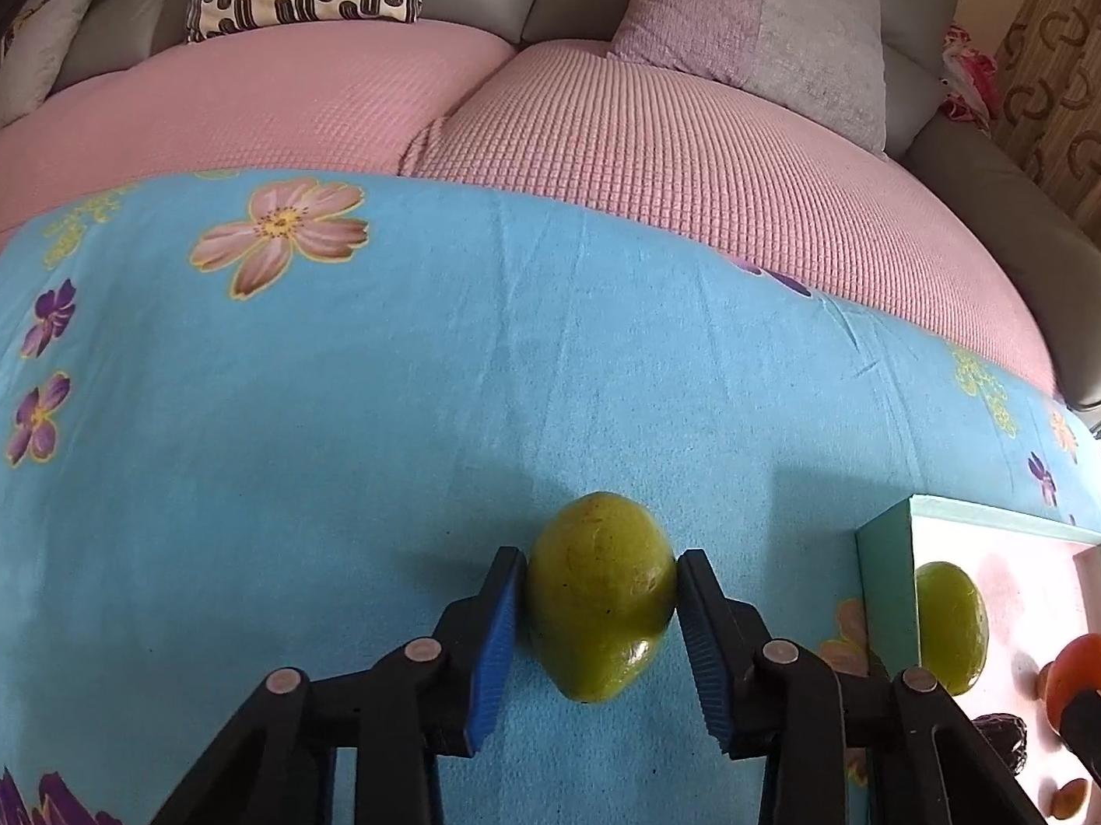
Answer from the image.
The large green pear-shaped fruit seen at column 602, row 583: how wide, in cm? Digits only. 3.5
What depth would a depth sensor at the camera report for the large green pear-shaped fruit seen at column 602, row 583, in cm? Digits only. 10.1
Please compute the straight-line distance between the smaller green fruit seen at column 952, row 614 and the large green pear-shaped fruit seen at column 602, row 583. Answer in cm. Digits only. 11.7
